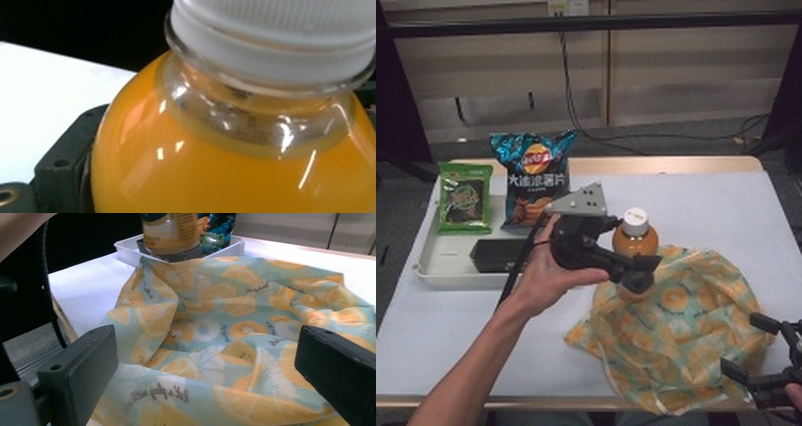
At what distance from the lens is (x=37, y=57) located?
0.507 m

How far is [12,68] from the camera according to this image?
0.479 meters

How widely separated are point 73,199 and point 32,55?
1.623 feet

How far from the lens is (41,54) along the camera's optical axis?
513 mm

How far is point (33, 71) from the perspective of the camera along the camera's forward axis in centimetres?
47.8

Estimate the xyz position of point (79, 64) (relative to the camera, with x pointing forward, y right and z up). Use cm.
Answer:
(50.6, -16.0, 6.3)

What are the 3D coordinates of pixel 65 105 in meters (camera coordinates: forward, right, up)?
(0.431, -0.154, 0.002)

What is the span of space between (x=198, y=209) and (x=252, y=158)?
0.012m

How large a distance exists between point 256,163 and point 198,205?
0.47 inches

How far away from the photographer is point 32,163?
1.161 ft

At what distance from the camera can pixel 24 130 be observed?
389 mm

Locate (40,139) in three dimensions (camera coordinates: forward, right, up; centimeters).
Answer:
(38.0, -16.4, -3.7)

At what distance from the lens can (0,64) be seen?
1.589 ft

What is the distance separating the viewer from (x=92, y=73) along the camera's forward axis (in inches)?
19.33

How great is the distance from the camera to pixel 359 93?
0.280m
